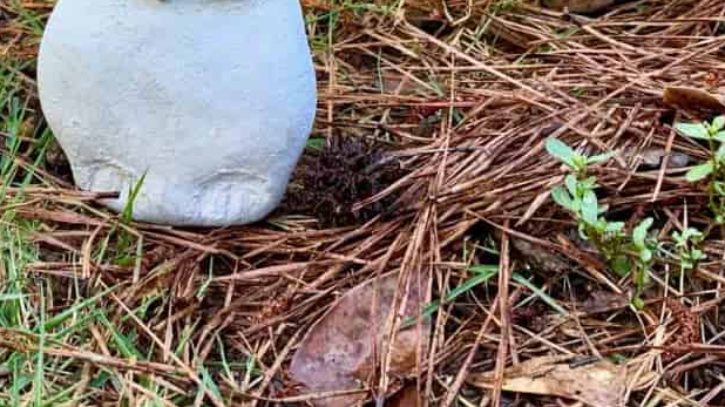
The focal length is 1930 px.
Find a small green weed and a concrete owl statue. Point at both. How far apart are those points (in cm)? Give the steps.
Small green weed: pixel (596, 223), depth ≈ 78.0 cm
Concrete owl statue: pixel (178, 35), depth ≈ 83.8 cm
Offset across the image ≈ 18.7 cm
Depth offset = 83.8 - 78.0 = 5.8 cm
Straight-line distance = √(offset across the image² + depth offset²) = √(18.7² + 5.8²) = 19.6 cm
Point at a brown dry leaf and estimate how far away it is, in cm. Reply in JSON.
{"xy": [575, 379], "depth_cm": 77.0}
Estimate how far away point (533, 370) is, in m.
0.777
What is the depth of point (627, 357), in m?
0.777
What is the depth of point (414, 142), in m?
0.908
